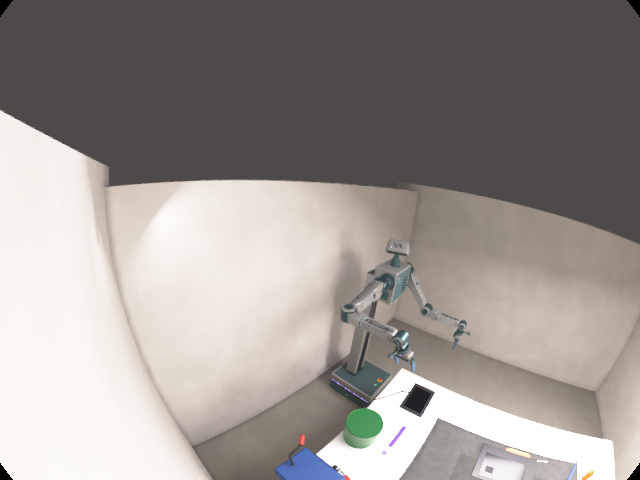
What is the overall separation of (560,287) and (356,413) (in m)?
2.986

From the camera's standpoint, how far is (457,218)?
280.9 cm

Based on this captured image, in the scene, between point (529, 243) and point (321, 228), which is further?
point (529, 243)

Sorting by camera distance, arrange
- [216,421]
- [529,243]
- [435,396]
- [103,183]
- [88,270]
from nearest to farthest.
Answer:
1. [88,270]
2. [103,183]
3. [435,396]
4. [216,421]
5. [529,243]

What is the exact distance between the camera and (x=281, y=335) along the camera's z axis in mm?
1767

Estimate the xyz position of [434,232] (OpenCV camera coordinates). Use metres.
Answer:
(1.628, -0.107, 3.072)

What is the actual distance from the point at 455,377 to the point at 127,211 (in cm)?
353.0

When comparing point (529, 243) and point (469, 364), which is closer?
point (529, 243)

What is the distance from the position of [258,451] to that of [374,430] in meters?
1.200

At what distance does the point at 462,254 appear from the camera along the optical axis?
9.244ft

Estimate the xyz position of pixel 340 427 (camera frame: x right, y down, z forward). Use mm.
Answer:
(194, 1773, 1723)

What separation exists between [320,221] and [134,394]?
1.578 metres

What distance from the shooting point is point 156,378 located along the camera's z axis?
101.9 centimetres

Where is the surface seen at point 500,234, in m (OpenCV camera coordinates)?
(2.328, -0.071, 2.410)

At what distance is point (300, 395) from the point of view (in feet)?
6.871

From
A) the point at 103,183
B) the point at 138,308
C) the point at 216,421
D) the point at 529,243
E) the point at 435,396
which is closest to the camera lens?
the point at 103,183

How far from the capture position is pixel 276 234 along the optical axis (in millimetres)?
1499

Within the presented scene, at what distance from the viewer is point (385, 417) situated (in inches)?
46.81

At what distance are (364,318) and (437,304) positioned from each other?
2.525m

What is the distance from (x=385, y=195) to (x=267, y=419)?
8.509 ft

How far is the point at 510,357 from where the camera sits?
7.622ft

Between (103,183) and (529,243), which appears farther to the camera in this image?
(529,243)

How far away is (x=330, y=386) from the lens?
2203 millimetres
